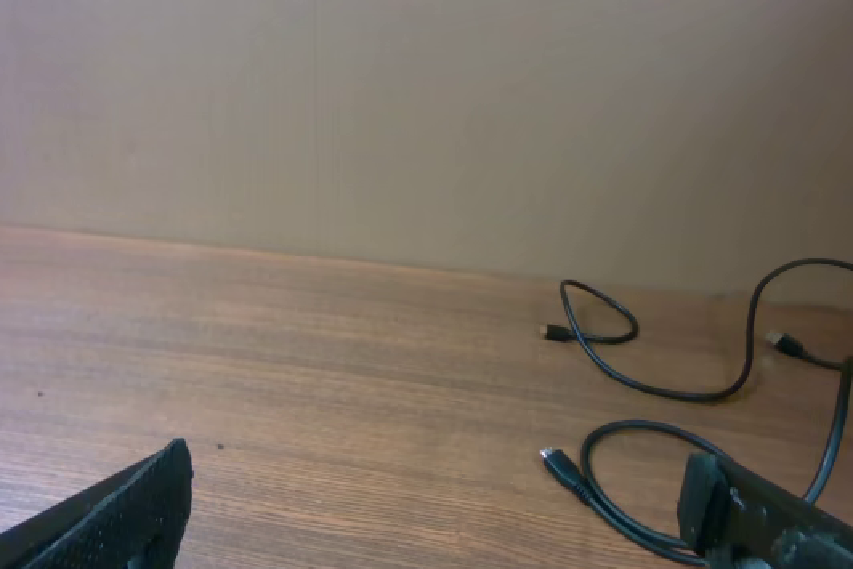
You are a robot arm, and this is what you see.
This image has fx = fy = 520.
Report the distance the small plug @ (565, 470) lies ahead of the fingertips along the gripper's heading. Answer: Roughly 18.8 cm.
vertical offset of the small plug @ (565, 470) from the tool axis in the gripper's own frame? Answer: Shift 17.9 cm down.
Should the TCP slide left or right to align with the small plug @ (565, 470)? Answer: Hmm, right.
